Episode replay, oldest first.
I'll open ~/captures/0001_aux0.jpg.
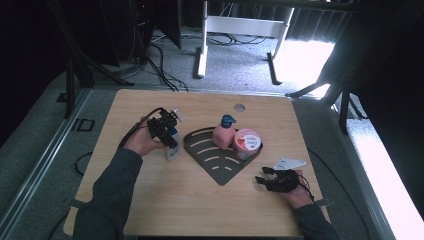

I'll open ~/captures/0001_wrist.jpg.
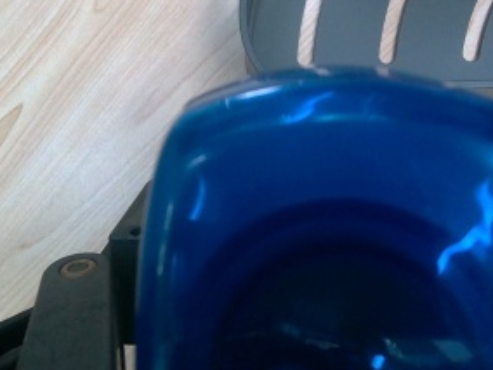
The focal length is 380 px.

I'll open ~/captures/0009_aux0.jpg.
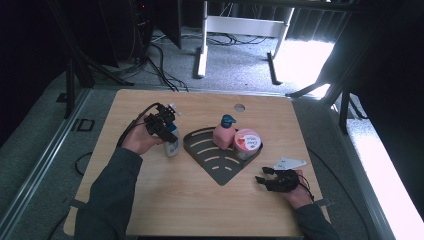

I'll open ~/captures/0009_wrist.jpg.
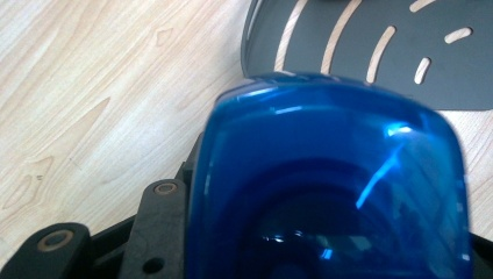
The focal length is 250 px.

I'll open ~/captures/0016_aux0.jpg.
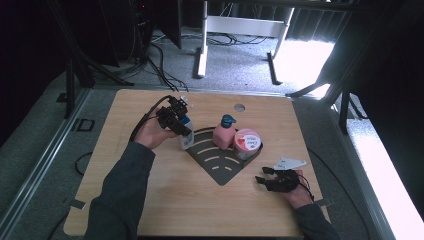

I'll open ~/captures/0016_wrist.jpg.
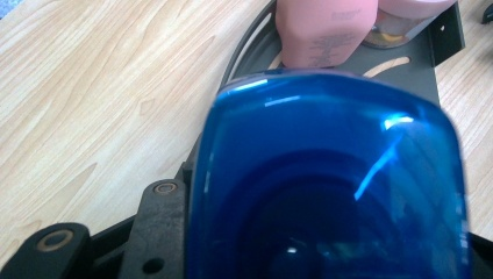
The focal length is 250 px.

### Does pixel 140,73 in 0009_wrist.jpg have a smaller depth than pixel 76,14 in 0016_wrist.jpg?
yes

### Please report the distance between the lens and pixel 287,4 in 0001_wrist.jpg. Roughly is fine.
19cm

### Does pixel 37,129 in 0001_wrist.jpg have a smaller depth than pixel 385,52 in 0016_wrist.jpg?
yes

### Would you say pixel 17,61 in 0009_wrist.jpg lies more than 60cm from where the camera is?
no

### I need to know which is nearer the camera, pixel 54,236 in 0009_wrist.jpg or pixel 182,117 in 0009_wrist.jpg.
pixel 54,236 in 0009_wrist.jpg

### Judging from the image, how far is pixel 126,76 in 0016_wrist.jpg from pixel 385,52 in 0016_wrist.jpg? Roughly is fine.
27cm

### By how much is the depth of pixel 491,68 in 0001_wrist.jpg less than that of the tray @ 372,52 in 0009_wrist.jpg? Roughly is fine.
4cm

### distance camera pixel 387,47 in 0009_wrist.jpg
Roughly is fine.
22cm

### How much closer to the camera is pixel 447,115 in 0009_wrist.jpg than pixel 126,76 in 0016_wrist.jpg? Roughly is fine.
5cm

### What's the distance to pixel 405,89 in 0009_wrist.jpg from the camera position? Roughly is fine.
22cm

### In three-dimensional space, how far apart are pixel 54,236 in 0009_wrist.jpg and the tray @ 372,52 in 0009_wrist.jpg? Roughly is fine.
24cm

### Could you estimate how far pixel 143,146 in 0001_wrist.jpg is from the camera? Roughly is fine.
19cm

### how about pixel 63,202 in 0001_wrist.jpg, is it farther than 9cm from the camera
yes

